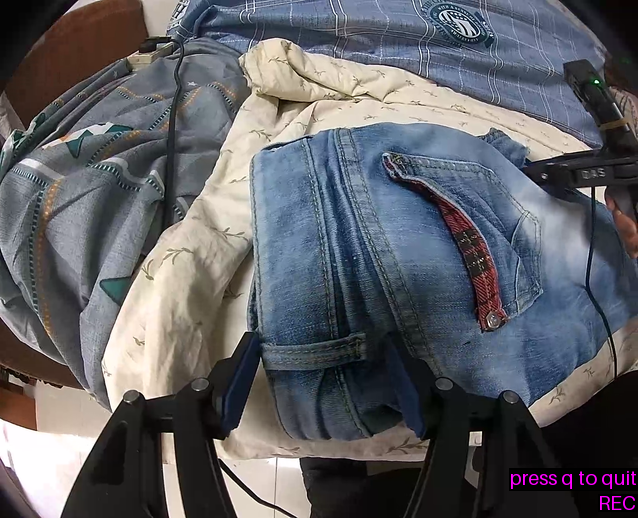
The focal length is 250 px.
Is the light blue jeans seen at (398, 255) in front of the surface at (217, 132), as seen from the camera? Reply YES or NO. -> YES
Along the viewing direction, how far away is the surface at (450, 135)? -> about 6.0 in
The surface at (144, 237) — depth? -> about 5.1 in
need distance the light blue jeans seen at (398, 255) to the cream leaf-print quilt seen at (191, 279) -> about 4.1 in
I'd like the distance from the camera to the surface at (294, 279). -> about 4.5 in
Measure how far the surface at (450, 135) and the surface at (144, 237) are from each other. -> about 9.3 in
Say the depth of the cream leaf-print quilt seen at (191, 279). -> about 4.5 in
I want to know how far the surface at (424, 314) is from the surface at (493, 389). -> about 2.3 in
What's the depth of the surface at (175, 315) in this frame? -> about 4.0 in
